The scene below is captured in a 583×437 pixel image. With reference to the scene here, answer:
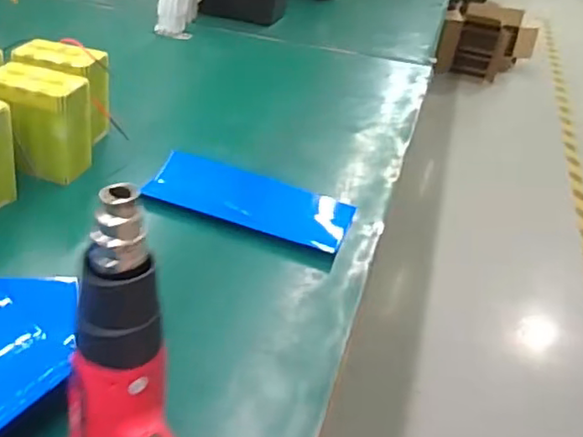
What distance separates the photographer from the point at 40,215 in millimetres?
822

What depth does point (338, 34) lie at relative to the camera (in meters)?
1.64

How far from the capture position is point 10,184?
2.544 feet

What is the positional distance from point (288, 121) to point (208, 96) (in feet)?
0.60

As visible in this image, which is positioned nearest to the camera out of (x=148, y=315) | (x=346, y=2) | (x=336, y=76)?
(x=148, y=315)

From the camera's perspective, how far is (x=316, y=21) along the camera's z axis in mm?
1696

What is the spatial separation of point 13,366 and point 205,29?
113.7 centimetres

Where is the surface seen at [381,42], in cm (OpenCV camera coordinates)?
(22.5, -45.9, 163.1)

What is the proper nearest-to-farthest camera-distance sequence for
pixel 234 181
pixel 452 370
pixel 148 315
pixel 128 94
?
pixel 148 315 < pixel 234 181 < pixel 128 94 < pixel 452 370

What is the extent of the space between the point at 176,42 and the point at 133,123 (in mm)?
340

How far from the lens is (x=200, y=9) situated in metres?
1.54

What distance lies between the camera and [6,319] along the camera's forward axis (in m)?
0.57

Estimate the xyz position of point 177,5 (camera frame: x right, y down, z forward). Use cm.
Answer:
(-26.3, -49.7, 137.4)

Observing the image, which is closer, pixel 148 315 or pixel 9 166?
pixel 148 315

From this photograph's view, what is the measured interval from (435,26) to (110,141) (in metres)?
1.14

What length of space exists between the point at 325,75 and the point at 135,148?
58.8cm

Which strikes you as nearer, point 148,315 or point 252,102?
point 148,315

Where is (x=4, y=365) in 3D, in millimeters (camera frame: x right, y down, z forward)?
(-247, 128, 508)

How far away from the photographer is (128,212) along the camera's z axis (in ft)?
1.24

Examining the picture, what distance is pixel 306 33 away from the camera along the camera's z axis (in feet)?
5.29

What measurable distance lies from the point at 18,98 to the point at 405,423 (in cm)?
113.3

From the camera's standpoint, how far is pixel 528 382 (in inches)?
66.63

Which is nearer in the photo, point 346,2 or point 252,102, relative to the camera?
point 252,102
